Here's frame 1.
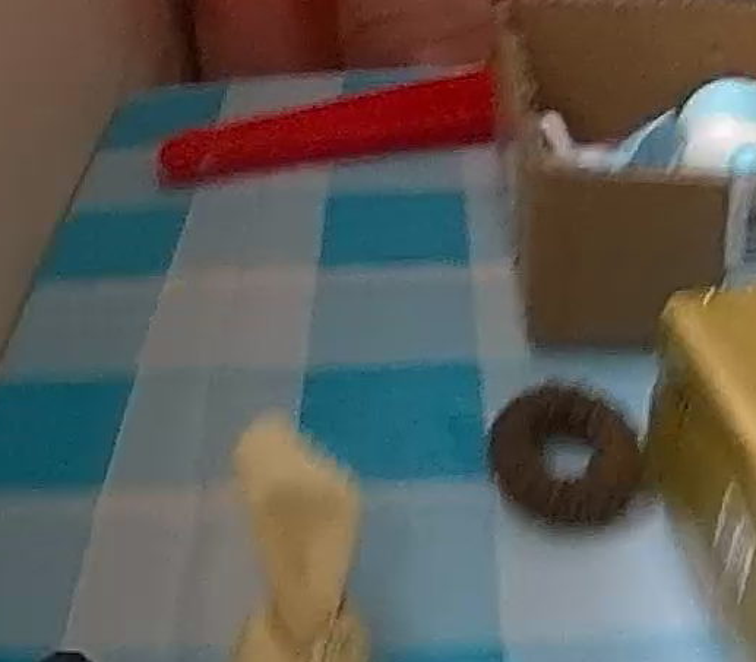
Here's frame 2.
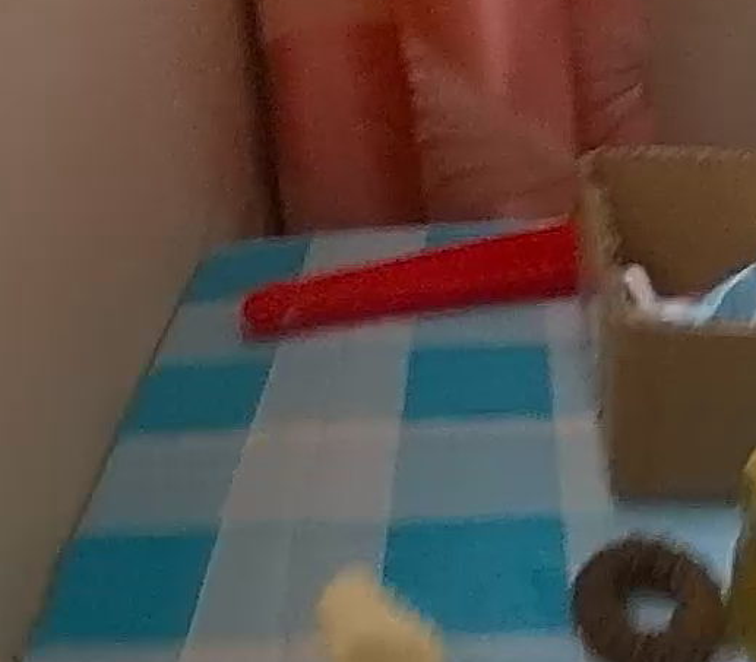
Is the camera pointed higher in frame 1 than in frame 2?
no
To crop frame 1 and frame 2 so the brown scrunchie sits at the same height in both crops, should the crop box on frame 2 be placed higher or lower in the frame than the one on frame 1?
lower
